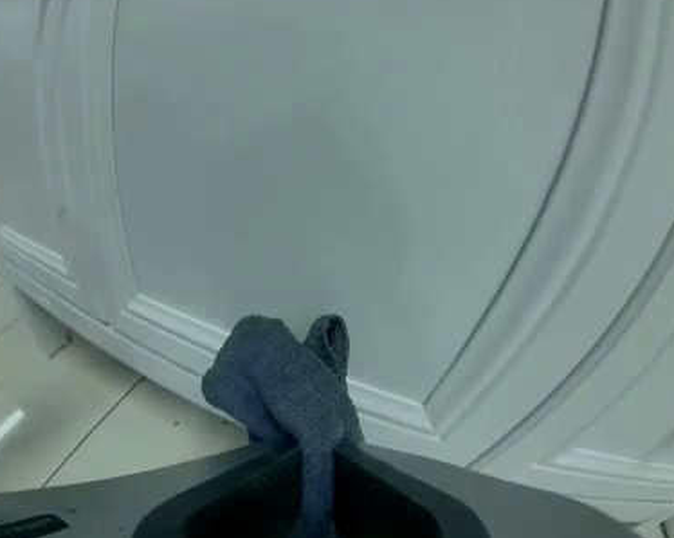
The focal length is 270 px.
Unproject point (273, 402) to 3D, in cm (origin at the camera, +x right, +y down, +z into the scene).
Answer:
(-2.4, 5.1, 9.5)

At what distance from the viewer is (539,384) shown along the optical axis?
10.5 centimetres

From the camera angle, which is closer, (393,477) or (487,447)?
(393,477)

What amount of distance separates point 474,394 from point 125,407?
1.450 feet

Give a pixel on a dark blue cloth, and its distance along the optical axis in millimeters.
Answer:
[283,384], 98 millimeters

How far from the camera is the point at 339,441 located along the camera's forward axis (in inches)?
3.67

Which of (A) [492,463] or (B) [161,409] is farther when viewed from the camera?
(B) [161,409]

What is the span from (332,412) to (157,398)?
36.7 cm

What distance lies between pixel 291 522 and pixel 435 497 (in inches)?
2.38

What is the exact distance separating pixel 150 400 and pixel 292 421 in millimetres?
365

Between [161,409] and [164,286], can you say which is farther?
[161,409]

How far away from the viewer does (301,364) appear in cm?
10.3

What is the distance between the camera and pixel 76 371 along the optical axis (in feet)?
1.010

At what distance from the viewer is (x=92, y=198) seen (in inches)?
4.94

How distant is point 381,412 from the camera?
0.135 meters

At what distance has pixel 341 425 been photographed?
0.096m

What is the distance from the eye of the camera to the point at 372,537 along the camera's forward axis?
6.6 cm

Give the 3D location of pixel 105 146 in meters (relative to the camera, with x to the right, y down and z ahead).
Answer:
(-0.121, -0.069, 0.112)
